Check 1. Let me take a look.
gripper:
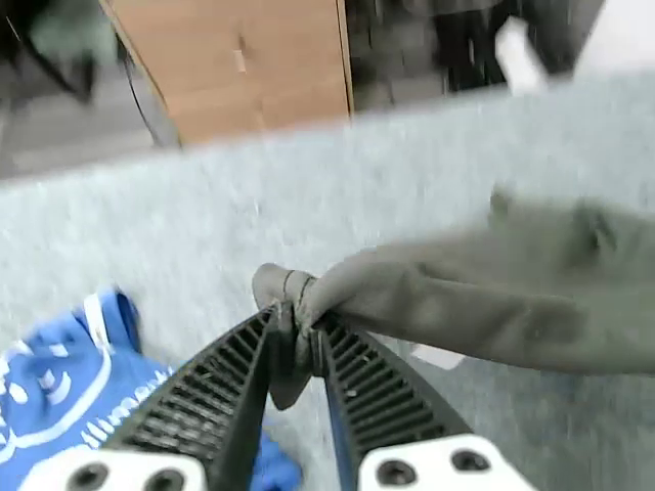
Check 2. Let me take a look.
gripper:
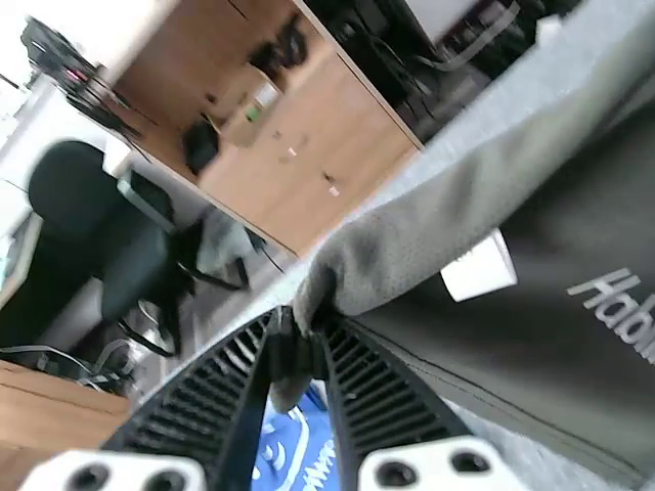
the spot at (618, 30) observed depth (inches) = 18.9
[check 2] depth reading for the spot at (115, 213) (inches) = 77.6
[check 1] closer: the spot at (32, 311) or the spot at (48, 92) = spot at (32, 311)
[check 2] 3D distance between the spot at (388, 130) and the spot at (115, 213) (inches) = 47.9
